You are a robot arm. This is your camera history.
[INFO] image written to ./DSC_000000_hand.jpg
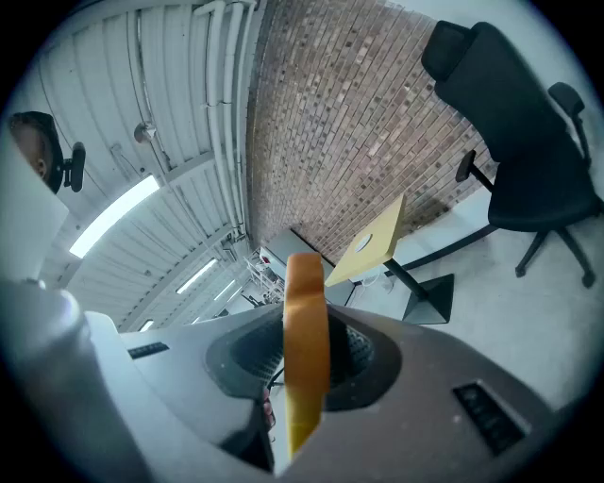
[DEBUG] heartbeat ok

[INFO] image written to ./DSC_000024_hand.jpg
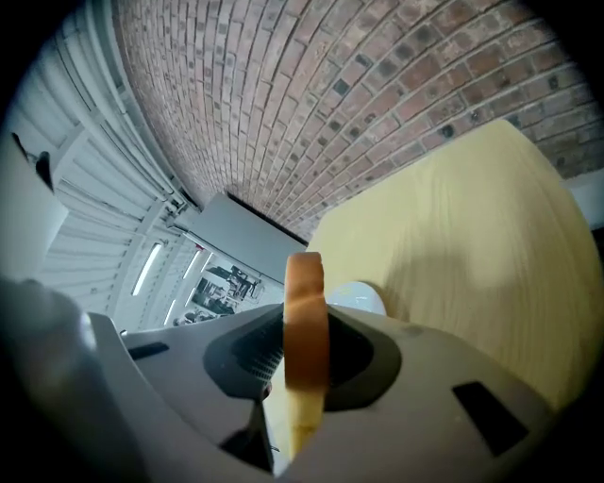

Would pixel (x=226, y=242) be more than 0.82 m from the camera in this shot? yes
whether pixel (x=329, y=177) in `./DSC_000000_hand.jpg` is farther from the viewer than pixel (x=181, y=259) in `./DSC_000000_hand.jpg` no
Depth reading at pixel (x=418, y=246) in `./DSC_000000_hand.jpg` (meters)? ~1.21 m
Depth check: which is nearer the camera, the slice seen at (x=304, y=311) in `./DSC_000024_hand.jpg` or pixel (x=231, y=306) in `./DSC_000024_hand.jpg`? the slice seen at (x=304, y=311) in `./DSC_000024_hand.jpg`
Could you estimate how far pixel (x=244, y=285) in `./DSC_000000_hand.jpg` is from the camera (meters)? ~6.25 m
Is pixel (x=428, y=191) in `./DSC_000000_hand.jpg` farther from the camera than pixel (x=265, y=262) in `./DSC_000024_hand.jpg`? no
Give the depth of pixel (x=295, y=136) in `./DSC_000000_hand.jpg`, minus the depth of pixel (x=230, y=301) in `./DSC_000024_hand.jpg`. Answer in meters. -3.50 m
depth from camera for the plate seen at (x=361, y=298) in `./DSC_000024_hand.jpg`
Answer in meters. ~0.20 m
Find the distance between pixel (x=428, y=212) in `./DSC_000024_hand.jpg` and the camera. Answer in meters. ~0.18 m
